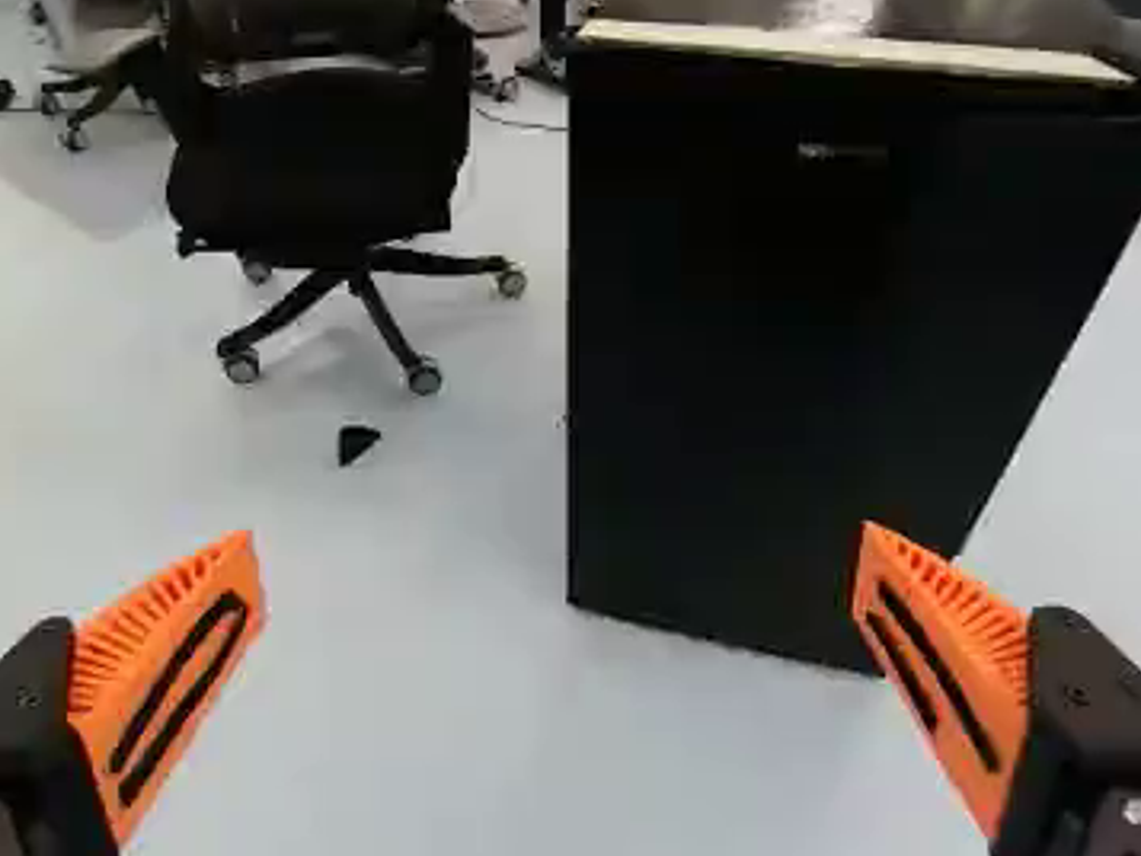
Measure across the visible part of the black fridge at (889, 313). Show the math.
Physical size ~ 45.2 cm
Opposite edges: (567, 295), (1081, 325)
Size in the image = sqrt((1081 - 567)**2 + (325 - 295)**2) = 515 px
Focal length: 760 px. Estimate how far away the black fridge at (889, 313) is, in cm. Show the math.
Depth = focal length * physical size / size in the image = 760 * 45.2 / 515 = 66.7 cm
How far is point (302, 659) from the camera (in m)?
1.05
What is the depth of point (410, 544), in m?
1.20
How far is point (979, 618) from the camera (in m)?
0.14
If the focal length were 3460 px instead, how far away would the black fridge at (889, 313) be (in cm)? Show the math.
Depth = focal length * physical size / size in the image = 3460 * 45.2 / 515 = 303.7 cm
